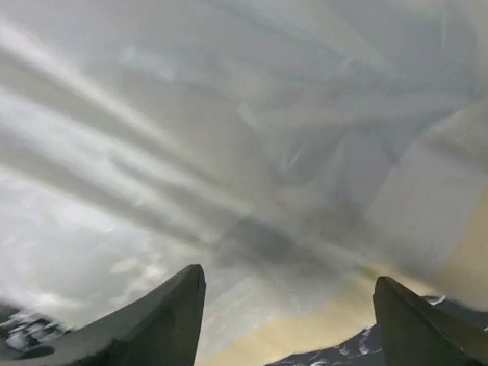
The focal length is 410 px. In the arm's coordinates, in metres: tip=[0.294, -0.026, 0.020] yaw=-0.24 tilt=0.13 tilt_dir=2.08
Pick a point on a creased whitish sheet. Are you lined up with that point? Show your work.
Creased whitish sheet: at (306, 136)
Going straight down, the gripper lands at: (288, 262)
Offset right in the picture ~ 0.007 m
Offset up in the picture ~ 0.057 m
Picture right, in the arm's axes = (cos(yaw), sin(yaw)) = (cos(-0.24), sin(-0.24)) = (0.971, -0.238)
Picture up, in the arm's axes = (-sin(yaw), cos(yaw)) = (0.238, 0.971)
Move = offset right * picture right + offset up * picture up = 0.007 * (0.971, -0.238) + 0.057 * (0.238, 0.971) = (0.020, 0.054) m
Goal = tip + move = (0.294, -0.026) + (0.020, 0.054) = (0.314, 0.028) m
Distance to move = sqrt(0.020**2 + 0.054**2) = 0.058 m
Lined up (within 0.02 m)? 0.058 >= 0.02, so no
